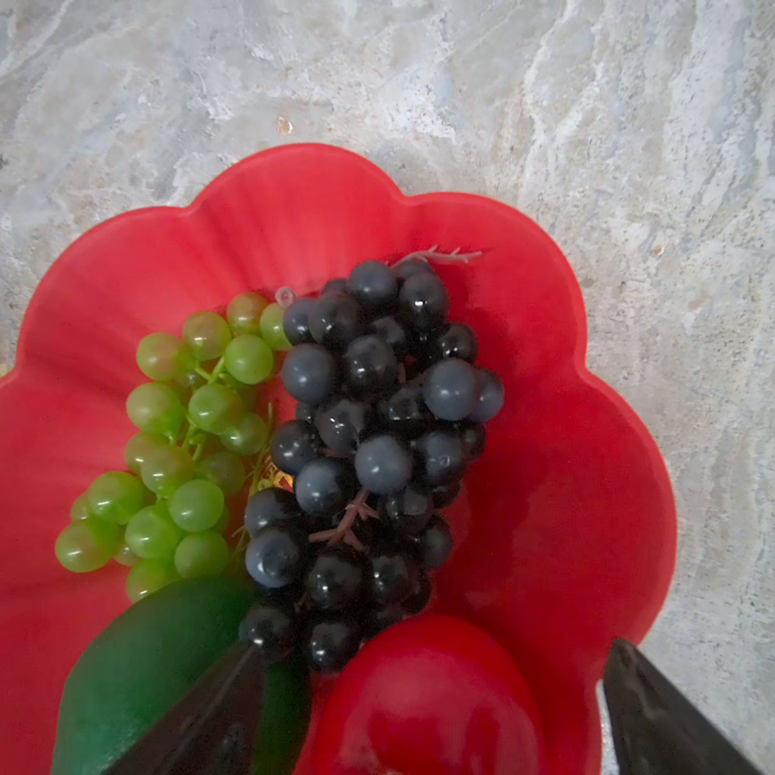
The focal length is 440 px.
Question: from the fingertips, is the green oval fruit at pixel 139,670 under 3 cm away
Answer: no

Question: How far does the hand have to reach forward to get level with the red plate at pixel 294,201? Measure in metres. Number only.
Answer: 0.132

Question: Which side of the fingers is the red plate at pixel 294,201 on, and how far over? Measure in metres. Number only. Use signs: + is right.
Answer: -0.056

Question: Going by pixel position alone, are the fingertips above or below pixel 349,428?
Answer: below

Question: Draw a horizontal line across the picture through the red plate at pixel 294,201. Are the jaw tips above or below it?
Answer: below

